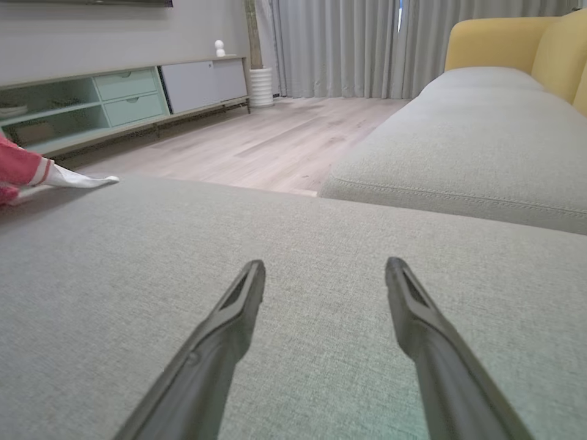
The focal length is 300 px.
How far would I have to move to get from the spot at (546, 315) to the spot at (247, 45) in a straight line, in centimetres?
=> 378.3
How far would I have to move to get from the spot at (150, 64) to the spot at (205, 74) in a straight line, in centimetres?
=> 47.2
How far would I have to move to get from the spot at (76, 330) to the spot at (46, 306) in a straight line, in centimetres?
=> 4.6
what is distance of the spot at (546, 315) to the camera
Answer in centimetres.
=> 16.2
